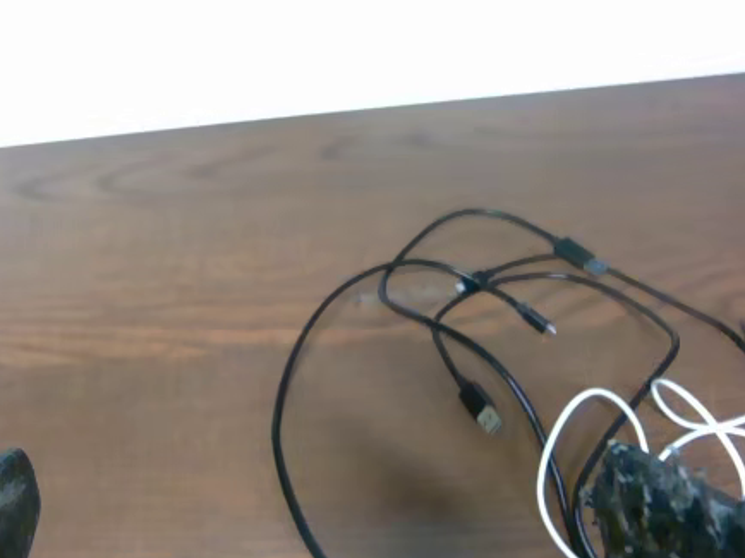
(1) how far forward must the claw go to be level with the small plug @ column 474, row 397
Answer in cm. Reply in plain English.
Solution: It's 22.5 cm.
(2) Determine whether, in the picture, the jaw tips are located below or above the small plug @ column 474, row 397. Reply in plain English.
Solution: In the picture, the jaw tips are below the small plug @ column 474, row 397.
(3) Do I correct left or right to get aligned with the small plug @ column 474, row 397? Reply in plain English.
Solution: Right, I think.
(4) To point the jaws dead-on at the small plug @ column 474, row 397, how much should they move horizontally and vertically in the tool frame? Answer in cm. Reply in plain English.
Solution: It's 10.6 cm right and 12.7 cm down in the gripper's frame.
